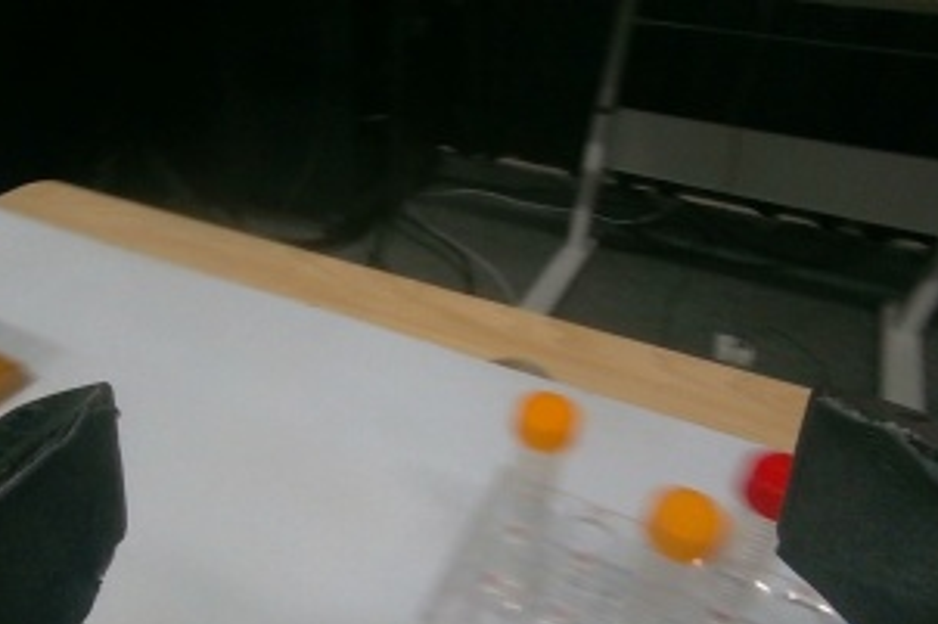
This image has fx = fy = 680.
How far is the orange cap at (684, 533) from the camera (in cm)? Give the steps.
True span ≈ 2.1 cm
Edge pixels: (673, 560), (701, 495)
Span in pixels = √((701 - 673)² + (560 - 495)²) = 71 px
Distance from the camera = focal length · true span / span in pixels = 680 · 2.1 / 71 = 20.1 cm
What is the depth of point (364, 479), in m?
0.36
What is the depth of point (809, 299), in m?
1.63
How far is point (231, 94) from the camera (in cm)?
157.5
